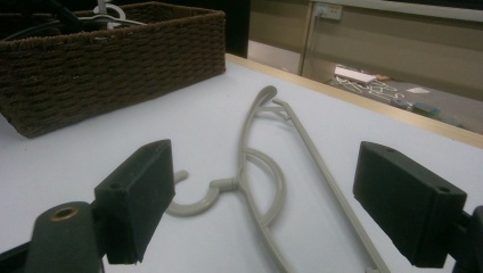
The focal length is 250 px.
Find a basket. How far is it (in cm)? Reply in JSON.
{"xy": [74, 76], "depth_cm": 34.1}
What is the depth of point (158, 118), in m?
0.385
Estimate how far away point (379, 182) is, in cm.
8.5
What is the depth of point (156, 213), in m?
0.082
